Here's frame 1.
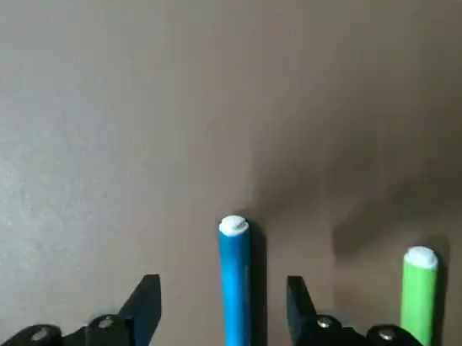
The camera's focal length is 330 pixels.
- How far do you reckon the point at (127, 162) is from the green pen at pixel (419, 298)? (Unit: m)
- 0.165 metres.
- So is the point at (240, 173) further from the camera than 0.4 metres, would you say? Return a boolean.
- False
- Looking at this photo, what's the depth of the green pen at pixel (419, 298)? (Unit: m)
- 0.162 metres.
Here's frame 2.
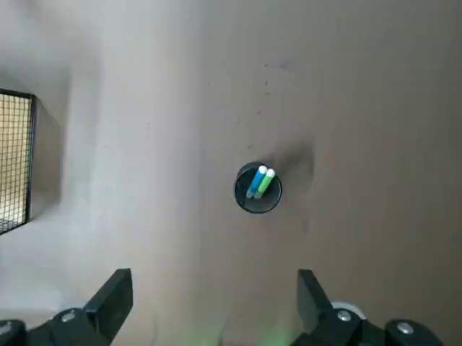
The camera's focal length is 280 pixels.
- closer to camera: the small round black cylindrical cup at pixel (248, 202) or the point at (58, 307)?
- The small round black cylindrical cup at pixel (248, 202).
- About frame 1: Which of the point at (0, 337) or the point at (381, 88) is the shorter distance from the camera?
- The point at (381, 88).
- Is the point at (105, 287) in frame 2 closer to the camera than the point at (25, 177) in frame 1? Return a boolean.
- True
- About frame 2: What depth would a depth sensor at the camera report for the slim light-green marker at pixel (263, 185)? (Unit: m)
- 0.526 metres.
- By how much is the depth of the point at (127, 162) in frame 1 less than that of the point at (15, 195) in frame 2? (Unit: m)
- 0.458 metres.
